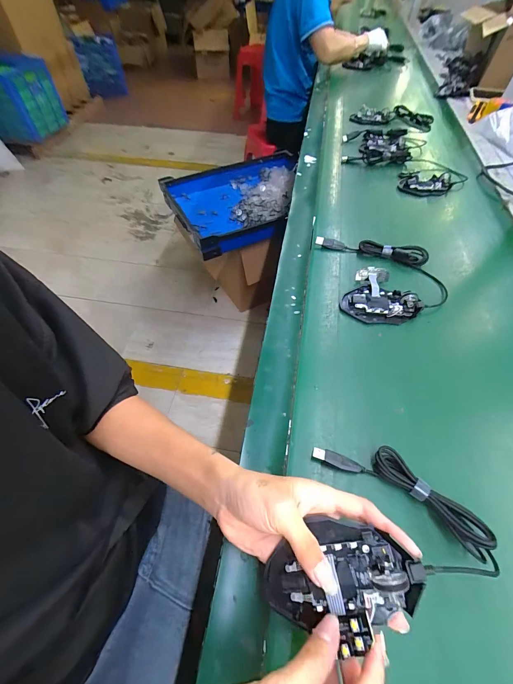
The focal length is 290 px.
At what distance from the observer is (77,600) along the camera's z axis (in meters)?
0.287

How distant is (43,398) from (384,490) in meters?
0.345

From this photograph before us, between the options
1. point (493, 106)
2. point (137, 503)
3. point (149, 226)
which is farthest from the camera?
point (149, 226)

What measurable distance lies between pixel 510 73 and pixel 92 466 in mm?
1431

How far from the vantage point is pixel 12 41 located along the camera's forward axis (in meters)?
1.761

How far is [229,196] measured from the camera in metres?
1.240

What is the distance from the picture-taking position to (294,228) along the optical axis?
563 millimetres

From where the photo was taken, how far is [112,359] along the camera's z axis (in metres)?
0.333

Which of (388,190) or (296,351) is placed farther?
(388,190)

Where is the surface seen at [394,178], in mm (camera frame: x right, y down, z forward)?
(312, -370, 660)

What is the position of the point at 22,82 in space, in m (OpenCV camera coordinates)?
(-1.451, -1.612, 1.805)

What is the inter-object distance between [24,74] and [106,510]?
8.494ft

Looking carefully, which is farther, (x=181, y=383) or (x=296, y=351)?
(x=181, y=383)

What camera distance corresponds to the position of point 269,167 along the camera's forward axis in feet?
4.234

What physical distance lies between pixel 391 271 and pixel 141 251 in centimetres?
145.2

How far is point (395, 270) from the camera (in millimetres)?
495

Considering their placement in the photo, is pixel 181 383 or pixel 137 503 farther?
pixel 181 383

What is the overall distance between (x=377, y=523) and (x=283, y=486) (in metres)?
0.080

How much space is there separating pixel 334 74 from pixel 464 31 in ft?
2.173

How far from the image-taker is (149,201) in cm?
177.7

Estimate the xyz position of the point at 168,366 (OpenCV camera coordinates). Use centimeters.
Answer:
(-37.2, 10.2, 122.7)

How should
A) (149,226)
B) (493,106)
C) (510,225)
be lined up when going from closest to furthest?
(510,225) < (493,106) < (149,226)

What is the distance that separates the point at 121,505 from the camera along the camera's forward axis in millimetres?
354
